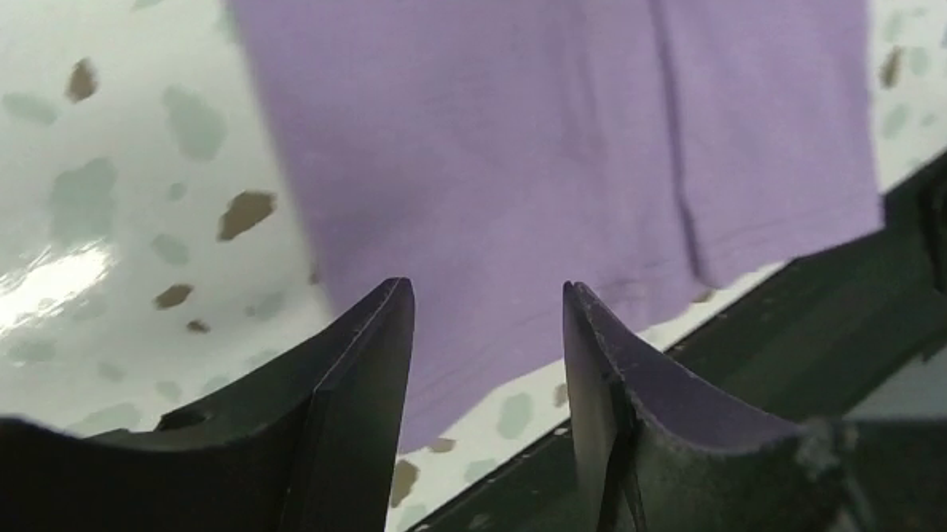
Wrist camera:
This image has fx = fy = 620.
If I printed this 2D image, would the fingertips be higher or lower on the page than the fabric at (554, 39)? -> The fingertips are lower in the 2D image.
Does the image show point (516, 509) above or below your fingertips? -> Point (516, 509) appears below the fingertips in the image.
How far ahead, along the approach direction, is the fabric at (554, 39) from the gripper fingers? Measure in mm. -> Still 100 mm.
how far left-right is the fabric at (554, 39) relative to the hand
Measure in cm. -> 2.0 cm to the right, roughly.
